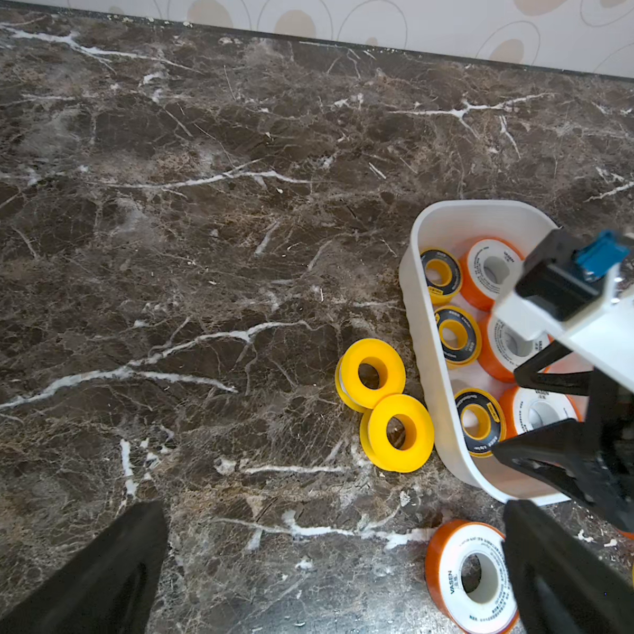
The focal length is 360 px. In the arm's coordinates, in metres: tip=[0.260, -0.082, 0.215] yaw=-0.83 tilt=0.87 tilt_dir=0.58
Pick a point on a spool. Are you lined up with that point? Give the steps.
Spool: at (481, 611)
Going straight down, the gripper lands at: (282, 486)
Error right in the image ≈ 0.151 m
Error up in the image ≈ -0.080 m
Image right, in the arm's axes = (cos(yaw), sin(yaw)) = (cos(-0.83), sin(-0.83)) = (0.675, -0.738)
Image up, in the arm's axes = (-sin(yaw), cos(yaw)) = (0.738, 0.675)
Move = error right × image right + error up × image up = 0.151 × (0.675, -0.738) + (-0.080) × (0.738, 0.675) = (0.043, -0.165) m
Goal = tip + move = (0.260, -0.082) + (0.043, -0.165) = (0.303, -0.247) m
Length of the move = √(0.043² + (-0.165)²) = 0.171 m
Lined up (within 0.02 m)? 0.171 ≥ 0.02, so no
